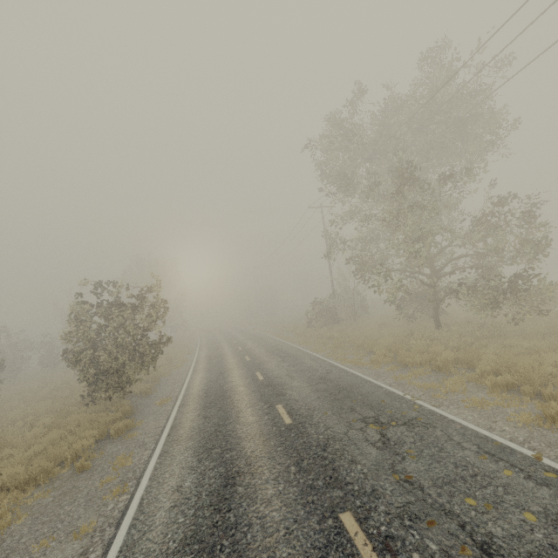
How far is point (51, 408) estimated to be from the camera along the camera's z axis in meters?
14.3

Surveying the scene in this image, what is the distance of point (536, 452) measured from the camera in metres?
5.19

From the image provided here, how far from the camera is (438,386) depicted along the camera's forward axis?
29.0 ft

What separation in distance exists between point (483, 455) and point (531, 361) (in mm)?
5303

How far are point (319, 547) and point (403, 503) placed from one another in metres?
1.45

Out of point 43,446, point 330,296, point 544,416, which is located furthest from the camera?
point 330,296

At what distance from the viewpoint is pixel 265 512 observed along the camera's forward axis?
4625 mm

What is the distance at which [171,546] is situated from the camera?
4355 millimetres

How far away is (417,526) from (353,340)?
542 inches

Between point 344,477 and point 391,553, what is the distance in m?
1.59

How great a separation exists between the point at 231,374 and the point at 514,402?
1144cm

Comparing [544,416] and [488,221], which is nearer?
[544,416]

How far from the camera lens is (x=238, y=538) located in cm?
422

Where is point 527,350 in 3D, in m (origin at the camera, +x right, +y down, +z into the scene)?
(8.98, 2.60, 10.10)

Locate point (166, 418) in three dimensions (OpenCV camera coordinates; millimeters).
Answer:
(-4271, 5261, 10555)

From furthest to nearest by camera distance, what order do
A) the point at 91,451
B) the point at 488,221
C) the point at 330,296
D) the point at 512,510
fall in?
the point at 330,296 → the point at 488,221 → the point at 91,451 → the point at 512,510

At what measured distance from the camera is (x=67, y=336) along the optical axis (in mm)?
11500

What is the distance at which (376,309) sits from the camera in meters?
33.8

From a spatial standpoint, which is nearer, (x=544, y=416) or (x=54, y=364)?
(x=544, y=416)

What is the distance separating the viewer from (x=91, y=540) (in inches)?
199

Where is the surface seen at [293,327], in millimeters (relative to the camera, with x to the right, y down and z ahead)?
(1503, 5054, 29141)

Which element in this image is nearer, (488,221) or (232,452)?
(232,452)

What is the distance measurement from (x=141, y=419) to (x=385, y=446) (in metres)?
9.44
